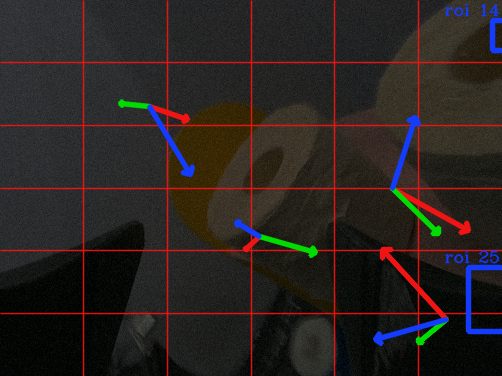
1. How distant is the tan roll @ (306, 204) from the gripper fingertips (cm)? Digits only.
4.1
